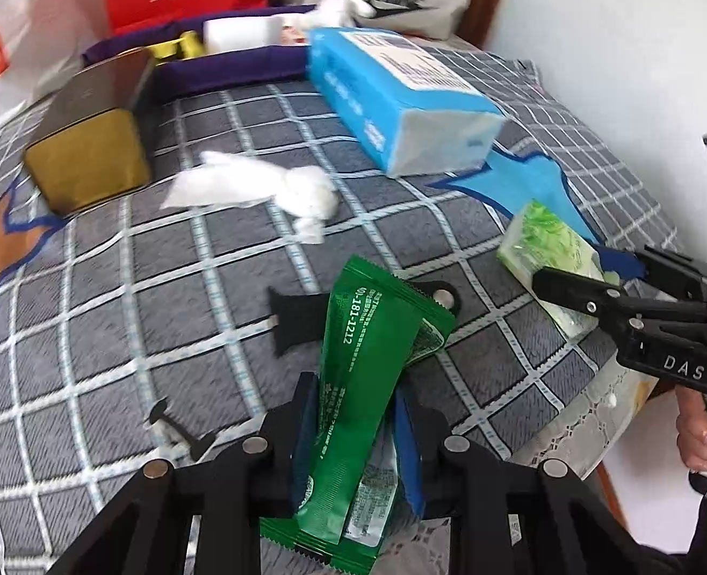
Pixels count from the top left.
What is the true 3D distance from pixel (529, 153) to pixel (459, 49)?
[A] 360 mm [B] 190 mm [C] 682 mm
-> A
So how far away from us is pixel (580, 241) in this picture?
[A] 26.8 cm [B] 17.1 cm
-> B
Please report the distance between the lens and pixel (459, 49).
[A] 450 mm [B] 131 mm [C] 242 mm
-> A
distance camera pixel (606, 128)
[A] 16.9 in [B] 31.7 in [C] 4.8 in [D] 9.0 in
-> A
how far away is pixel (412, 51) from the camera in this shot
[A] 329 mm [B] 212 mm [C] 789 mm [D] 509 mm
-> B
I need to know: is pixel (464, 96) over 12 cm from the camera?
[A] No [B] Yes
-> B
